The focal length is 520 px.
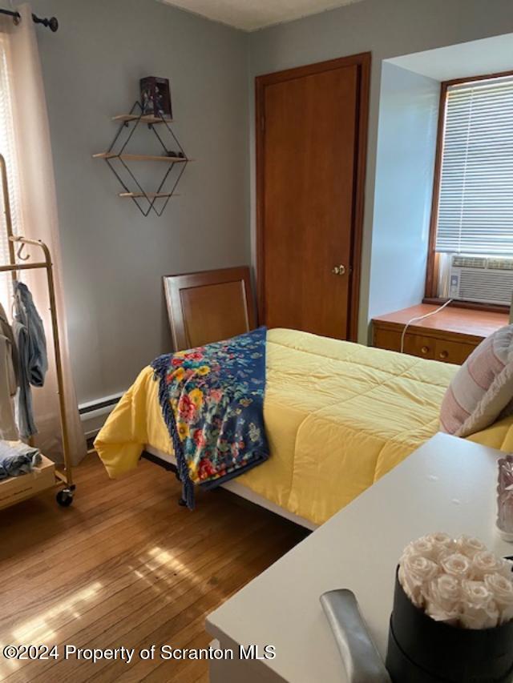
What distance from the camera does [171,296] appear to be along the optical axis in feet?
11.7

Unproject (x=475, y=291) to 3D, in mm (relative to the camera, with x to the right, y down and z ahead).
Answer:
(1559, -359, 3695)

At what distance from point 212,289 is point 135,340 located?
721mm

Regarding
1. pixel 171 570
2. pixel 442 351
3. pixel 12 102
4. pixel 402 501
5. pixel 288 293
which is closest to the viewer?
pixel 402 501

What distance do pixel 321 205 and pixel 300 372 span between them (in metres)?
1.64

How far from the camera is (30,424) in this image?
2465 mm

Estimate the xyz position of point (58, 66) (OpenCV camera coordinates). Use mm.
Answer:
(-1062, -1477, 2783)

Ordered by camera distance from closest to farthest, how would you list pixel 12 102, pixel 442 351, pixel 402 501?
pixel 402 501 → pixel 12 102 → pixel 442 351

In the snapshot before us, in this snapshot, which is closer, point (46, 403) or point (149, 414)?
point (149, 414)

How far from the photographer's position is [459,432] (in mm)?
1625

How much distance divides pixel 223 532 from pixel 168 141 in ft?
8.07

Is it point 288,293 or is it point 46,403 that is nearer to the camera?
point 46,403

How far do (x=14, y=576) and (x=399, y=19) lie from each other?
350 centimetres

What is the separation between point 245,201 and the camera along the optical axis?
406 cm

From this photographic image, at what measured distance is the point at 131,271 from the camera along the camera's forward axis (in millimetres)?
3340

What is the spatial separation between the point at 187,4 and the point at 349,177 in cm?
147

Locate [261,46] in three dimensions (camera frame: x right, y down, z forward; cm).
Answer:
(4, -212, 373)

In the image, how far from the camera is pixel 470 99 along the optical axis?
3.55 meters

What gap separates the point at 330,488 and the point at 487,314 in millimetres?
2301

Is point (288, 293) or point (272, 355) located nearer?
point (272, 355)

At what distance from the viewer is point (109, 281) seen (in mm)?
3221

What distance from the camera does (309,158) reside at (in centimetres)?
363

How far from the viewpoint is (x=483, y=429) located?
1.58 m
